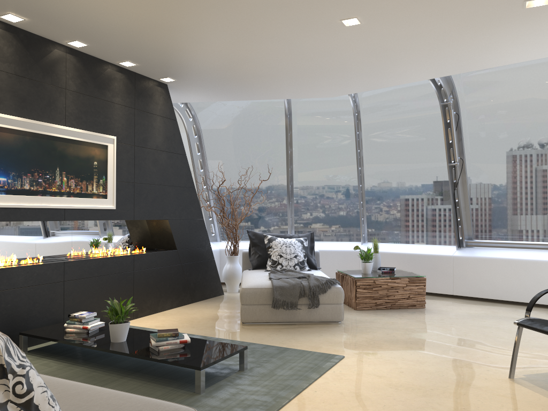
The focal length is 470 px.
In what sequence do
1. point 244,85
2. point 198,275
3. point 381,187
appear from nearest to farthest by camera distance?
point 244,85
point 198,275
point 381,187

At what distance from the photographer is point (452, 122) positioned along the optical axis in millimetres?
6650

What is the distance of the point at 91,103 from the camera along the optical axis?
4998 mm

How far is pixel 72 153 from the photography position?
4.76 metres

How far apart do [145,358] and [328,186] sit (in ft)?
17.6

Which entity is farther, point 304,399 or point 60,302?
point 60,302

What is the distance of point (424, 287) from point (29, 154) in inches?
190

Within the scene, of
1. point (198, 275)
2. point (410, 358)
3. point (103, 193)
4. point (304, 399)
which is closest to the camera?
point (304, 399)

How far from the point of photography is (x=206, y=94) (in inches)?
260

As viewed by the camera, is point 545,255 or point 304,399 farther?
point 545,255

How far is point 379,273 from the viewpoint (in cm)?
644

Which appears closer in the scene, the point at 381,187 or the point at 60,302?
the point at 60,302

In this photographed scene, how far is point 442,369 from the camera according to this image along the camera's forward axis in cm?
374

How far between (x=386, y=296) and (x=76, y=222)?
3.89 meters

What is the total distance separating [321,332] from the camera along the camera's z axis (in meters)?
4.94

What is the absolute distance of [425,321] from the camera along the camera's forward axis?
5441 mm

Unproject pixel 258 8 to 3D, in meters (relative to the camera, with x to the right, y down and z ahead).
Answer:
(-0.12, -1.61, 3.87)

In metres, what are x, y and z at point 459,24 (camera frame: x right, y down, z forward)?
(1.64, -1.60, 4.20)

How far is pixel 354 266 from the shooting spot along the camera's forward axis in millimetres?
7916

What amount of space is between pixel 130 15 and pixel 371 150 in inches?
190

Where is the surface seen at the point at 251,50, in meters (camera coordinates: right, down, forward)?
(-0.23, -1.59, 4.84)

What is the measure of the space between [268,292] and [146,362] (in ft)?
5.57

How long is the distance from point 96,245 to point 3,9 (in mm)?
2628
